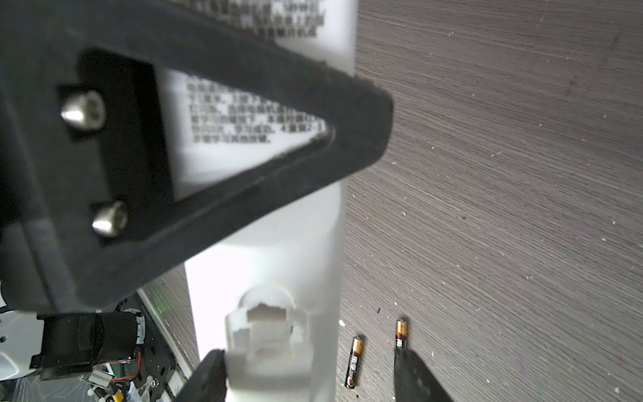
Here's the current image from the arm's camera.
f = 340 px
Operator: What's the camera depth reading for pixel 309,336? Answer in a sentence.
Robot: It's 10.2 centimeters away.
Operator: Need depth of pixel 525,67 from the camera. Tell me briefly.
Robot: Depth: 31.8 centimeters.
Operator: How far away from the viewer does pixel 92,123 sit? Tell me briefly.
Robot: Somewhere near 6.3 centimeters.
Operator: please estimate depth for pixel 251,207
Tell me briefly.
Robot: 8.1 centimeters from the camera.
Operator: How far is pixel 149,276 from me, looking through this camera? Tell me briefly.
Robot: Estimated at 8.0 centimeters.
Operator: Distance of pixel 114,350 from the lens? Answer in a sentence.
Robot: It's 46.9 centimeters away.
